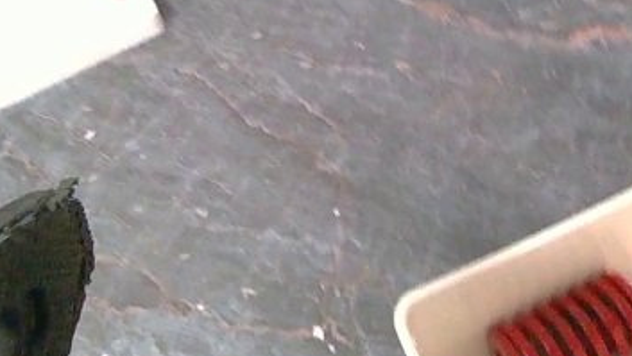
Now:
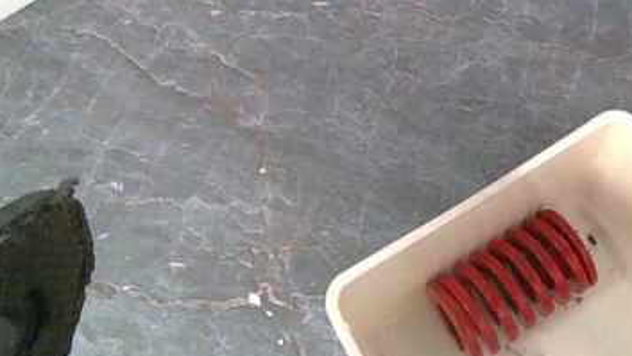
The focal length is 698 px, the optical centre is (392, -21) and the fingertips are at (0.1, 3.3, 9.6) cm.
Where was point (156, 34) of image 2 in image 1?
[249, 79]
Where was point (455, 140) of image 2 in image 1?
[522, 202]
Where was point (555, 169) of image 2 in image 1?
[618, 226]
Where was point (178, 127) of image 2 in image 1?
[261, 164]
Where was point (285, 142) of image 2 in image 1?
[359, 188]
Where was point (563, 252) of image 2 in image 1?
[625, 314]
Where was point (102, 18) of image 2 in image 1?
[203, 61]
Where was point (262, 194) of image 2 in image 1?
[333, 234]
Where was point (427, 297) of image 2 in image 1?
[488, 344]
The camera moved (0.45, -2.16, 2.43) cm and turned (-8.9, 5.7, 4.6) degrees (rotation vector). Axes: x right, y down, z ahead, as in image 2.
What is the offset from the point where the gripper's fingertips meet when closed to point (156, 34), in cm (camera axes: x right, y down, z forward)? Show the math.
In image 1: (249, 79)
Lens distortion: small
Without the rotation = (249, 79) rotated by (8.9, -5.7, -4.6) degrees = (181, -15)
Parallax in y = -15 - 34 = -49 px
Pixels from centre = -15 - (-21) = 6 px
Depth = (focal length * move down - pixels from centre * move ahead) / parallax = (698 * (-2.16) - 6 * 2.43) / (-49) = (-1507.68 - 14.58) / (-49) = -1522.26 / (-49) = 31.1 cm
Right of the camera = (x - centre x) * depth / focal length = (156 - 392) * 31.1 / 698 = -10.5 cm
Down from the camera = (y - centre y) * depth / focal length = (34 - (-21)) * 31.1 / 698 = 2.5 cm
Offset = (right, down, depth) - fingertips = (-10.5, 2.5, 31.1) - (0.1, 3.3, 9.6) = (-10.6, -0.8, 21.5) cm
Would closing now pinch that exact spot? no
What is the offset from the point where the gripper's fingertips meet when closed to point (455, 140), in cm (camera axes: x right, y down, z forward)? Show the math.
In image 1: (522, 202)
Lens distortion: small
Without the rotation = (522, 202) rotated by (8.9, -5.7, -4.6) degrees = (460, 77)
Parallax in y = 77 - 140 = -63 px
Pixels from centre = 77 - (-21) = 98 px
Depth = (focal length * move down - pixels from centre * move ahead) / parallax = (698 * (-2.16) - 98 * 2.43) / (-63) = (-1507.68 - 238.14) / (-63) = -1745.82 / (-63) = 27.7 cm
Right of the camera = (x - centre x) * depth / focal length = (455 - 392) * 27.7 / 698 = 2.5 cm
Down from the camera = (y - centre y) * depth / focal length = (140 - (-21)) * 27.7 / 698 = 6.4 cm
Offset = (right, down, depth) - fingertips = (2.5, 6.4, 27.7) - (0.1, 3.3, 9.6) = (2.4, 3.1, 18.1) cm
Would closing now pinch that exact spot? no
